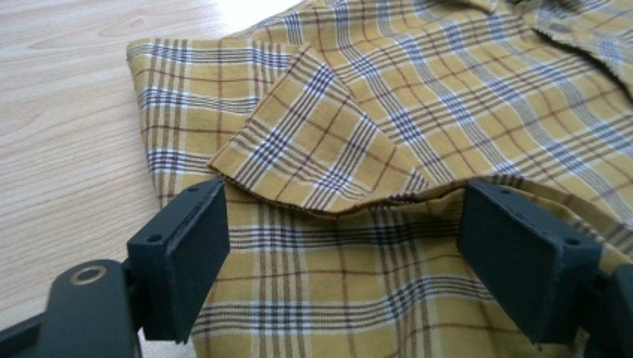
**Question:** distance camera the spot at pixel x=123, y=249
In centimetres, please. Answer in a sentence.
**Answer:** From the viewpoint of this photo, the spot at pixel x=123, y=249 is 13.3 centimetres away.

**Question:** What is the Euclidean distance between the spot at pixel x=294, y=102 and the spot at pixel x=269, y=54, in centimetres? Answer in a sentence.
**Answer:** The 3D distance between the spot at pixel x=294, y=102 and the spot at pixel x=269, y=54 comes to 4.0 centimetres.

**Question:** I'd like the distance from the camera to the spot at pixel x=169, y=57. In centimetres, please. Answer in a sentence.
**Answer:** Looking through the camera, the spot at pixel x=169, y=57 is about 15.4 centimetres away.

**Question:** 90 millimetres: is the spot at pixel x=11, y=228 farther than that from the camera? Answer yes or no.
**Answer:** yes

